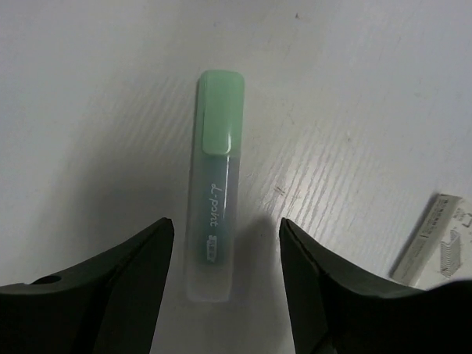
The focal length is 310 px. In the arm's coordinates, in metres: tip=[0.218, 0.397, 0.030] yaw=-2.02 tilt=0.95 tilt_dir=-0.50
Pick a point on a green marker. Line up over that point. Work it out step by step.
Green marker: at (217, 195)
Spot straight below the gripper: (225, 225)
Offset right in the image ≈ -0.004 m
Offset up in the image ≈ 0.016 m
Image right, in the arm's axes = (cos(yaw), sin(yaw)) = (cos(-2.02), sin(-2.02)) = (-0.434, -0.901)
Image up, in the arm's axes = (-sin(yaw), cos(yaw)) = (0.901, -0.434)
Move = offset right · image right + offset up · image up = -0.004 · (-0.434, -0.901) + 0.016 · (0.901, -0.434) = (0.016, -0.003) m
Target = tip + move = (0.218, 0.397) + (0.016, -0.003) = (0.234, 0.394) m
Distance to move = √(0.016² + (-0.003)²) = 0.016 m
Lined up to begin with (within 0.02 m)? 0.016 < 0.02, so yes
